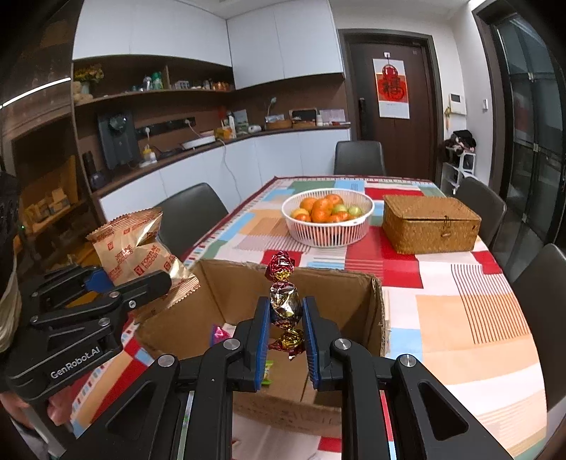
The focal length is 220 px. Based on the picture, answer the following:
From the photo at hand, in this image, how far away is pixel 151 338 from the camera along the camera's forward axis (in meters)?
0.190

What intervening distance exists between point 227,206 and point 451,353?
159.5cm

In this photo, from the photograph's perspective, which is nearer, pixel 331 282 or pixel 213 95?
pixel 331 282

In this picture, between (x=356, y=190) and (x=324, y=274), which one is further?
(x=356, y=190)

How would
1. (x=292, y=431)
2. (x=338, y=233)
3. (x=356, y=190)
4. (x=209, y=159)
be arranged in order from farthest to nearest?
1. (x=209, y=159)
2. (x=356, y=190)
3. (x=338, y=233)
4. (x=292, y=431)

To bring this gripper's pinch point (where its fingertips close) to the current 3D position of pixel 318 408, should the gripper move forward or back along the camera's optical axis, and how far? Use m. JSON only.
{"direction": "back", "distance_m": 0.022}

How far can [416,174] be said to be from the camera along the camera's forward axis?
2004 mm

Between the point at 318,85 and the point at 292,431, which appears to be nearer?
the point at 292,431

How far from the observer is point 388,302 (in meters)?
0.357

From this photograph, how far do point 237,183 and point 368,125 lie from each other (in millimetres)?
1462

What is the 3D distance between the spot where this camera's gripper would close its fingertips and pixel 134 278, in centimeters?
11.2

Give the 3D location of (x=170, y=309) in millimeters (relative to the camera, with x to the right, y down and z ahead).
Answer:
(-138, 78, 227)

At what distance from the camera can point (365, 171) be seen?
1475 millimetres

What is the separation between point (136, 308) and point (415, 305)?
404 mm

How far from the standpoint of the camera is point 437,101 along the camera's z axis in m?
1.382

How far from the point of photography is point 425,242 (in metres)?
0.436

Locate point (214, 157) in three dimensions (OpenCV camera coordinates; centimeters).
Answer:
(-50.2, -60.3, 138.7)

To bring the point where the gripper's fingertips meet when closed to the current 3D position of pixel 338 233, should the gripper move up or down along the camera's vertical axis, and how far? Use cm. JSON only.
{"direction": "up", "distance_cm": 6.1}

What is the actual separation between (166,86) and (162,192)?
834 mm

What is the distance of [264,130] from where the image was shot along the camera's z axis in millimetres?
2001

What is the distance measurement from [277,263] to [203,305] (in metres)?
0.209

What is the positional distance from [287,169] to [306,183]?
1008 millimetres

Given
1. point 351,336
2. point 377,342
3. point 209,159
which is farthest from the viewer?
point 209,159

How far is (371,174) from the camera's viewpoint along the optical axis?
146.5 centimetres

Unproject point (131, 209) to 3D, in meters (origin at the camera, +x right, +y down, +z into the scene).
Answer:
(-0.732, -0.164, 0.838)

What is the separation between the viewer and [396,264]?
44.0 centimetres

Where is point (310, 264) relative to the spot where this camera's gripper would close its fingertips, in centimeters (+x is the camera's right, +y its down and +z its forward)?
(5.2, 0.9, 35.4)
